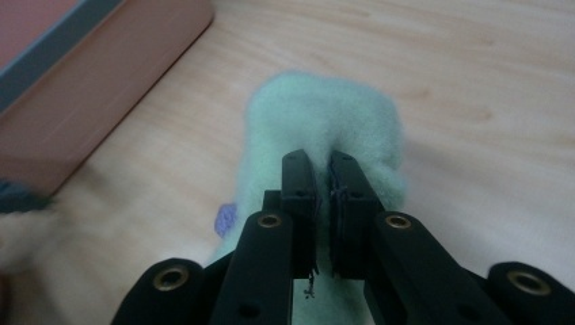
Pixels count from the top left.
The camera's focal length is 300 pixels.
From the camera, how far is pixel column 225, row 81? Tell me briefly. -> The depth of pixel column 225, row 81 is 25.1cm.
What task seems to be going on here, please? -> Picking up a soft fabric item.
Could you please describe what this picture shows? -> A dark two-fingered gripper is over a soft, pale green fuzzy item on a light wood-grain surface, with a pinkish object with a grey edge at the upper left.
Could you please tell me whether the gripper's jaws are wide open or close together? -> The jaws are close together, with only a narrow gap between their tips.
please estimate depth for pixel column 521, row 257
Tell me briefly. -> In camera coordinates, pixel column 521, row 257 has a depth of 15.8cm.
